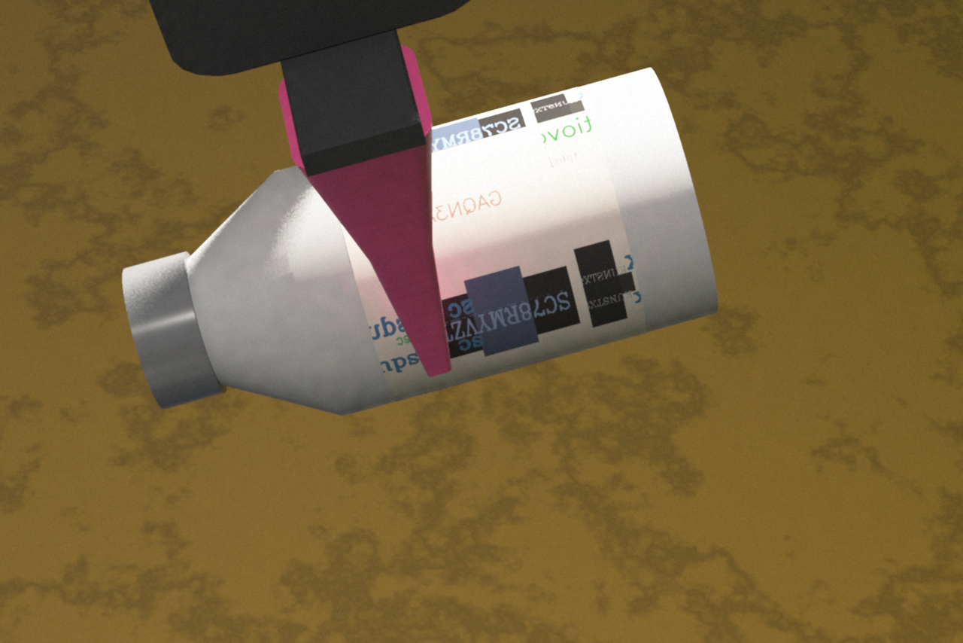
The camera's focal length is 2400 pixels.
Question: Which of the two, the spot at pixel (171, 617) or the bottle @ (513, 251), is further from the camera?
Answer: the spot at pixel (171, 617)

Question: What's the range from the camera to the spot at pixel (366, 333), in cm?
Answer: 46.7 cm

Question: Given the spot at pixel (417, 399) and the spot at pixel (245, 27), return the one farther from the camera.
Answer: the spot at pixel (417, 399)

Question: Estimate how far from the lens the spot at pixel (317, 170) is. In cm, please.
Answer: 39.2 cm

